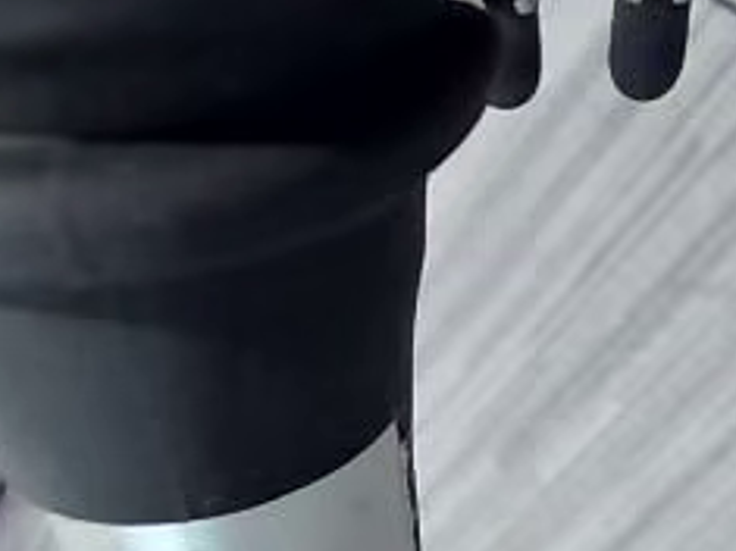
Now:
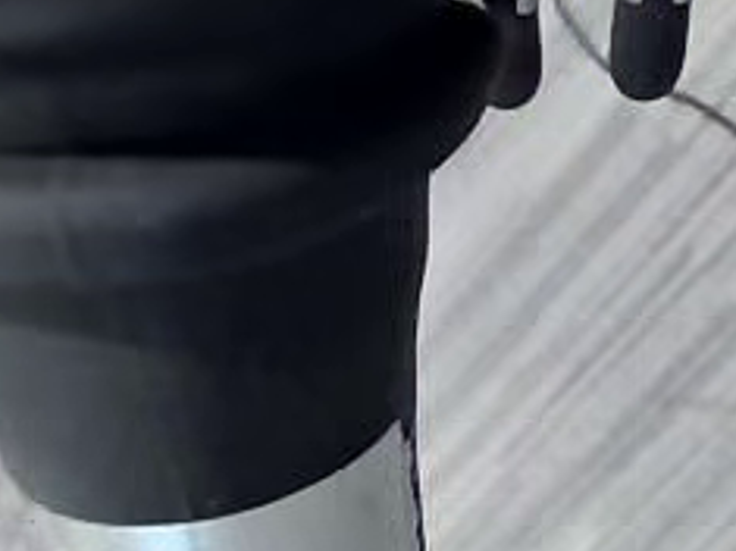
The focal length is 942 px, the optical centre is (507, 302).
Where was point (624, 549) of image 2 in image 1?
[640, 421]
